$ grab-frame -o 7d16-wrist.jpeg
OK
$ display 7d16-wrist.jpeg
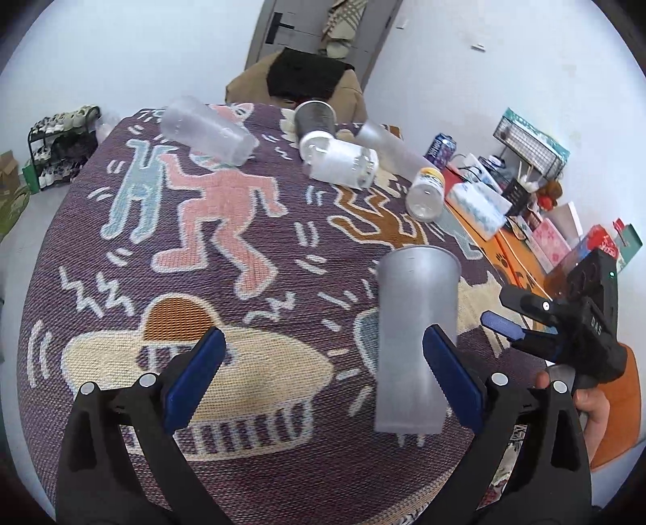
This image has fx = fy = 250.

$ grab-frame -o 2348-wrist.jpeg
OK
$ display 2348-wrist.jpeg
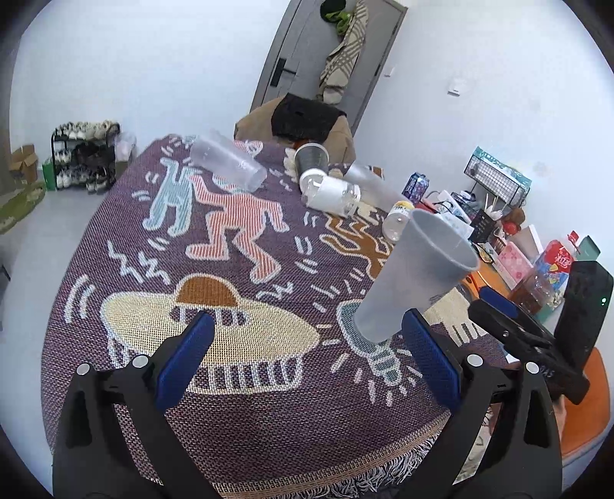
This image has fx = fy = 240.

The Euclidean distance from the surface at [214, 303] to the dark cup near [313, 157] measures 40.9 centimeters.
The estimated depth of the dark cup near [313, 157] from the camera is 52.3 centimeters.
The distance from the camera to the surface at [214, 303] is 23.4 centimeters.
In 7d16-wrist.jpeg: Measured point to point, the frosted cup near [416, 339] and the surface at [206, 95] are 179.7 centimeters apart.
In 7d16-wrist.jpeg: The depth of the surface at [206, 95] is 126.1 centimeters.
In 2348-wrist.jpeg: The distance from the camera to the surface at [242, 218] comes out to 36.5 centimeters.
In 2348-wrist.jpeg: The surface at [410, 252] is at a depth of 19.1 centimeters.
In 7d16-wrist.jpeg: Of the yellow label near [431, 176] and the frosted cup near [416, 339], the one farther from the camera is the yellow label.
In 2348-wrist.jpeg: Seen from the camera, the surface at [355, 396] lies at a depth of 20.2 centimeters.
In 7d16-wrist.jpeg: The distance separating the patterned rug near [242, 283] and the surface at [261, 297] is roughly 2.2 centimeters.
